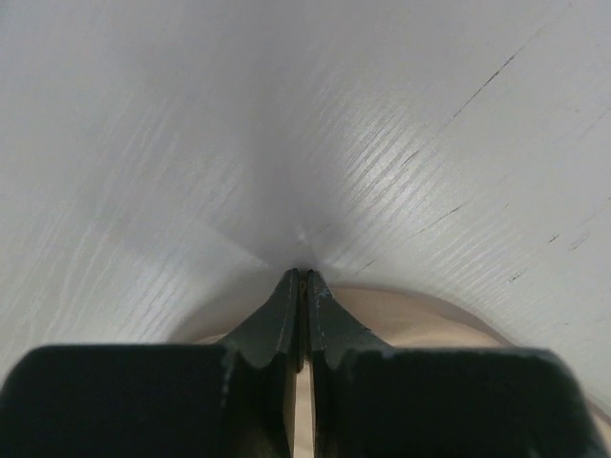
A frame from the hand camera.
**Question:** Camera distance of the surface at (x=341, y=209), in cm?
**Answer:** 13.6

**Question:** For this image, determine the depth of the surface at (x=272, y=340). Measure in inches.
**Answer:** 3.1

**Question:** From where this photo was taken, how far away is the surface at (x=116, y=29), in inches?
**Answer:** 4.1

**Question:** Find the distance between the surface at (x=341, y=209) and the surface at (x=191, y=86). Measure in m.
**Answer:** 0.064

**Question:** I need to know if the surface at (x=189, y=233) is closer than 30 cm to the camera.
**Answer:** yes

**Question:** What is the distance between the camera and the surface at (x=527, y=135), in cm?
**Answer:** 12.3

